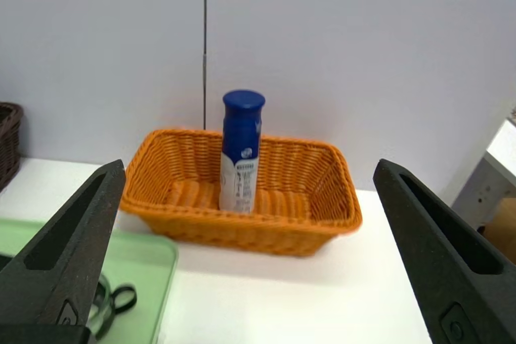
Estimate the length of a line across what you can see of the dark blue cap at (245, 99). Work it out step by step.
True span ≈ 4.7 cm
Edge pixels: (223, 97), (264, 102)
Apparent span = √((264 - 223)² + (102 - 97)²) = 41 px
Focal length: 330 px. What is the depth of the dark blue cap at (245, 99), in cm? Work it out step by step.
Depth = focal length × true span / apparent span = 330 × 4.7 / 41 = 37.8 cm
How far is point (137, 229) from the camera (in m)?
0.48
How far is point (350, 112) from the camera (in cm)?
48.1
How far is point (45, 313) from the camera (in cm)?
6.3
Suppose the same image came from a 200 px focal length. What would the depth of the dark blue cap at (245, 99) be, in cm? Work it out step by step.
Depth = focal length × true span / apparent span = 200 × 4.7 / 41 = 22.9 cm
